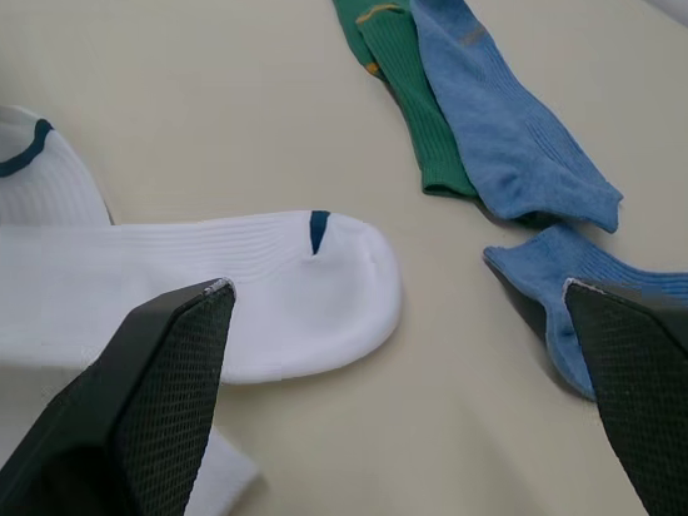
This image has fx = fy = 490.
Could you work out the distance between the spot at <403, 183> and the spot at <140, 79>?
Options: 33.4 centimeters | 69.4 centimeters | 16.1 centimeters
16.1 centimeters

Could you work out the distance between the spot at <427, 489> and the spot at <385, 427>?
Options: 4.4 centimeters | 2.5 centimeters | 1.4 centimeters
2.5 centimeters

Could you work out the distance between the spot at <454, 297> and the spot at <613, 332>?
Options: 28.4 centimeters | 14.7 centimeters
14.7 centimeters

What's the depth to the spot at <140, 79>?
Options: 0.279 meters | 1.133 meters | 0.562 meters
0.279 meters

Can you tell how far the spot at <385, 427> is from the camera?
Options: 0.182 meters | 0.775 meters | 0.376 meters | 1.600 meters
0.182 meters

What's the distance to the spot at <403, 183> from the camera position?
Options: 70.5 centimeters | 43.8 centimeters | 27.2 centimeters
27.2 centimeters

